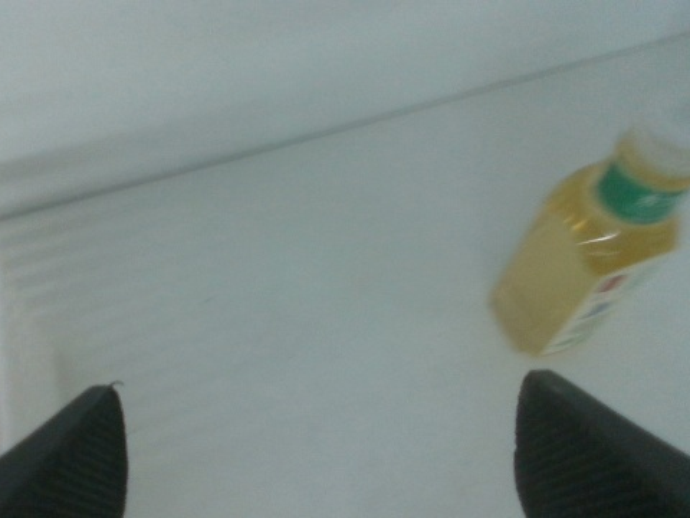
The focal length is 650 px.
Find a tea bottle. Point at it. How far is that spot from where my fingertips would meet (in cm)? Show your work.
Where the fingertips would meet: at (326, 419), depth ≈ 11.9 cm
Tea bottle: at (594, 252), depth ≈ 33.8 cm
Forward = object depth - fingertip depth = 33.8 - 11.9 = 21.9 cm
Right of the fingertips ≈ 14.6 cm
Down from the fingertips ≈ -3.4 cm
Straight-line distance = sqrt(forward^2 + right^2 + down^2) = sqrt(21.9^2 + 14.6^2 + (-3.4)^2) = 26.5 cm
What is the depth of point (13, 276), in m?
0.473
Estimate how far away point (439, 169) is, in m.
0.517
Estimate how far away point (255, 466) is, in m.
0.407
